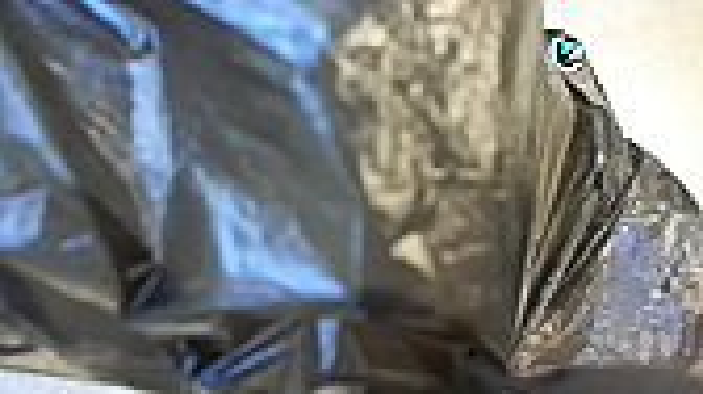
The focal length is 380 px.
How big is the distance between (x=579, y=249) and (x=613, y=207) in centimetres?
2.1

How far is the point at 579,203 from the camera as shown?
0.417 ft

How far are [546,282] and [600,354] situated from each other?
0.039 m

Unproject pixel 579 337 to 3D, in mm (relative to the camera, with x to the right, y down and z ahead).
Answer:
(78, 48, 130)

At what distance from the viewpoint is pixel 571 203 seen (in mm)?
126

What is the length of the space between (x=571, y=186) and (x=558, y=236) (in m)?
0.018

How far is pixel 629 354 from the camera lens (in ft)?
0.445

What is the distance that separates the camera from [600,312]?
5.18 inches

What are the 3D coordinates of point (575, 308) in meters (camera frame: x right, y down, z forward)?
(0.076, 0.038, 0.129)

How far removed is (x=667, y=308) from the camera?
5.49 inches

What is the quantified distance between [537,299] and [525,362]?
0.025 metres

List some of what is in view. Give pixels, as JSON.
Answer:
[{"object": "shiny black plastic trash bag", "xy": [253, 199]}]

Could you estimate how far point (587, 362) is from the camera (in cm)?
13.1

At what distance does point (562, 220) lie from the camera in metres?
0.124

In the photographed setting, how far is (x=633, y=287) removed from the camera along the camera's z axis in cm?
13.5
